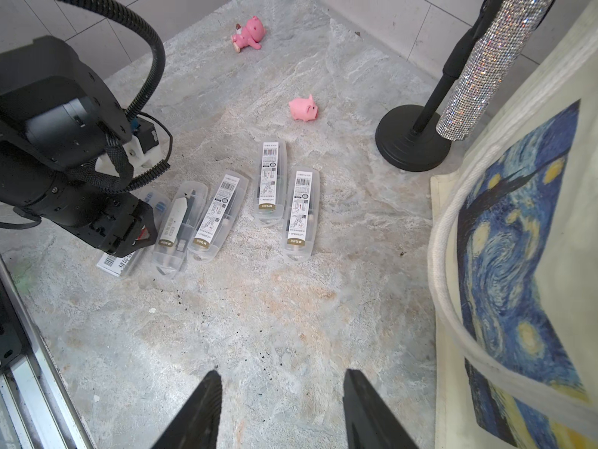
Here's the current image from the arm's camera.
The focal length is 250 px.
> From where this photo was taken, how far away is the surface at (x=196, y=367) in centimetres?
roughly 29.9 centimetres
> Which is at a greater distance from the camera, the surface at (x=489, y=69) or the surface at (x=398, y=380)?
the surface at (x=398, y=380)
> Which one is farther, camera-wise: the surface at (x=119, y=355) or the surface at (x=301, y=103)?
the surface at (x=301, y=103)
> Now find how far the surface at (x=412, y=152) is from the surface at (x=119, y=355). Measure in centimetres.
roughly 49.2 centimetres
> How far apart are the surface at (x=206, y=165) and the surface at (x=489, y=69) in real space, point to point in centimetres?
roughly 37.7 centimetres
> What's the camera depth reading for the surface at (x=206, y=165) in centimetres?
roughly 42.1 centimetres
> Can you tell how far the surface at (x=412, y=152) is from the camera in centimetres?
roughly 40.5 centimetres
